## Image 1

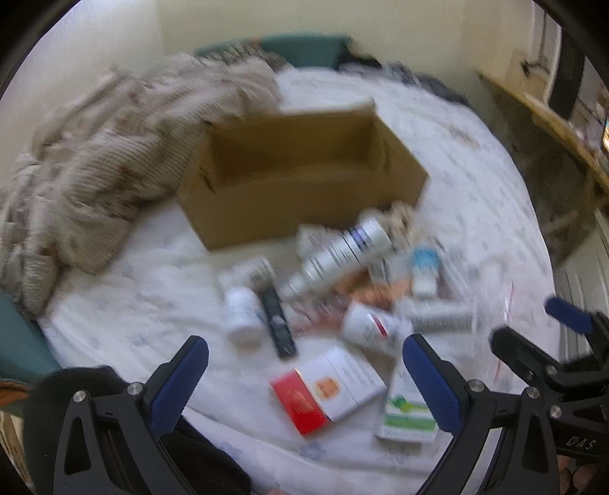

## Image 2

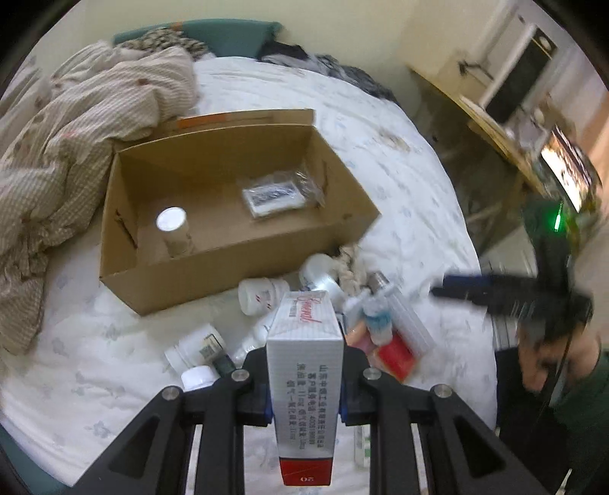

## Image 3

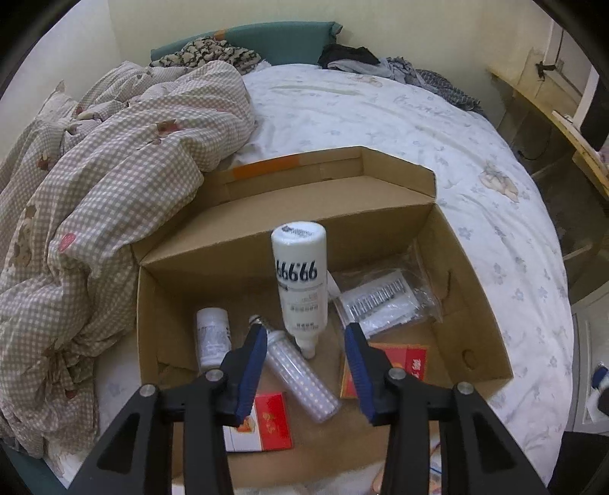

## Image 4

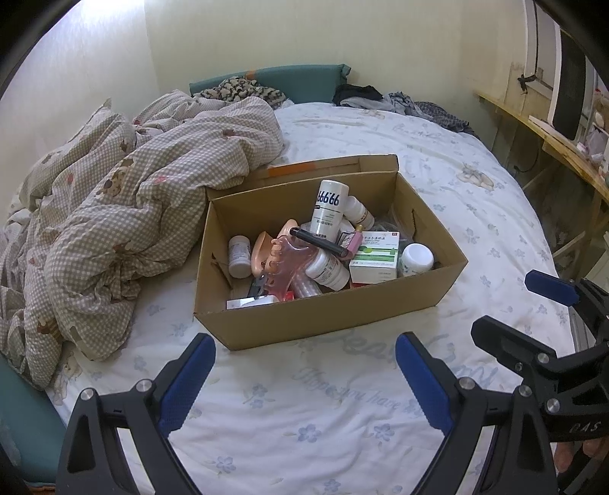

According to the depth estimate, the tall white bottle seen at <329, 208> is 29 centimetres from the camera.
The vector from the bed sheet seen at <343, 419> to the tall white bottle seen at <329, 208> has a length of 25 centimetres.
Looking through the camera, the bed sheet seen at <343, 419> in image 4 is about 21 centimetres away.
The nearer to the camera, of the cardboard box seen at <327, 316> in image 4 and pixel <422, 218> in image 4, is the cardboard box seen at <327, 316> in image 4.
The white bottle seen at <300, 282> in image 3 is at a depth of 16 centimetres.
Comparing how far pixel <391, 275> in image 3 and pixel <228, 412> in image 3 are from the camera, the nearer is pixel <228, 412> in image 3.
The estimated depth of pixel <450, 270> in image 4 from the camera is 22 centimetres.
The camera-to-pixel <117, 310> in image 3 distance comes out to 18 centimetres.
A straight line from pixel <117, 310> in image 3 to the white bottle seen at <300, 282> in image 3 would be 20 centimetres long.
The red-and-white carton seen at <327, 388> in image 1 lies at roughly 17 centimetres from the camera.
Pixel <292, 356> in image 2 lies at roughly 6 centimetres from the camera.
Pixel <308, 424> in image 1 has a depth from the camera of 16 centimetres.
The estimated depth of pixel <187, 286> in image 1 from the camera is 26 centimetres.
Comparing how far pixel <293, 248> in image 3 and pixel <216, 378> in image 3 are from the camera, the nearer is pixel <216, 378> in image 3.
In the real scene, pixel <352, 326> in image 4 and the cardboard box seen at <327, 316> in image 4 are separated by 6 centimetres, point to point.
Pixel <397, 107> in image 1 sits 56 centimetres from the camera.
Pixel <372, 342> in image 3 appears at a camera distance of 23 centimetres.
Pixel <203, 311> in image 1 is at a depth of 24 centimetres.
